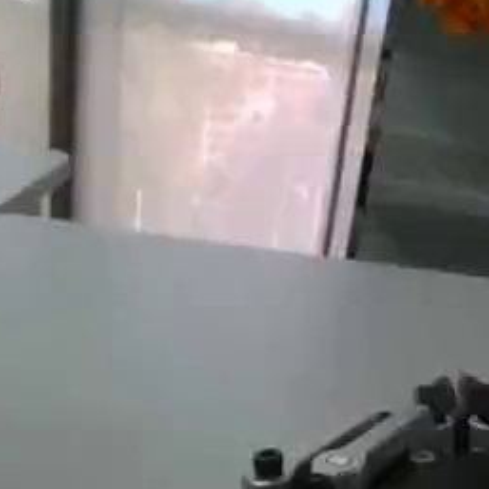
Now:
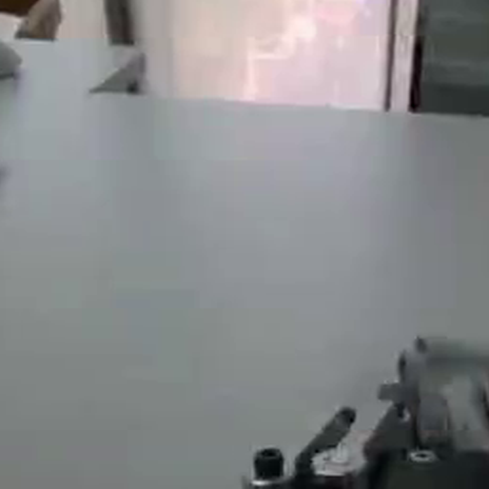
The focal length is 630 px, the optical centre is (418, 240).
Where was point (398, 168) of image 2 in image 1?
[325, 338]
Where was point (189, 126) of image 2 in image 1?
[96, 267]
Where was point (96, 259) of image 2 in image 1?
out of view
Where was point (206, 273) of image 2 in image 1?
out of view
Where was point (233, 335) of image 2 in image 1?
out of view
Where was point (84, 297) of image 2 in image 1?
out of view
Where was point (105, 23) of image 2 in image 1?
[48, 99]
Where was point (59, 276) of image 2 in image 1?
out of view
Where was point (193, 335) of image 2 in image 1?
out of view
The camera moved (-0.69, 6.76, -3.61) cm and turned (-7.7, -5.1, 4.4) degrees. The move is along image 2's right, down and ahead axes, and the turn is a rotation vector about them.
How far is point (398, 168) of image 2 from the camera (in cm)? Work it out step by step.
Match in image 1: (325, 338)
Lens distortion: small
Corrected for the turn = (325, 338) rotated by (7.7, 5.1, -4.4) degrees = (387, 257)
Parallax in y = 257 − 168 = 89 px
Pixels from centre = 257 − 240 = 17 px
Depth = (focal length × move down − pixels from centre × move ahead) / parallax = (630 × 6.76 − 17 × (-3.61)) / 89 = (4258.8 − (-61.37)) / 89 = 4320.17 / 89 = 48.5 cm
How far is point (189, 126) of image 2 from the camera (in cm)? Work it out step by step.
Match in image 1: (96, 267)
Lens distortion: small
Corrected for the turn = (96, 267) rotated by (7.7, 5.1, -4.4) degrees = (163, 204)
Parallax in y = 204 − 126 = 78 px
Pixels from centre = 204 − 240 = -36 px
Depth = (focal length × move down − pixels from centre × move ahead) / parallax = (630 × 6.76 − (-36) × (-3.61)) / 78 = (4258.8 − 129.96) / 78 = 4128.84 / 78 = 52.9 cm
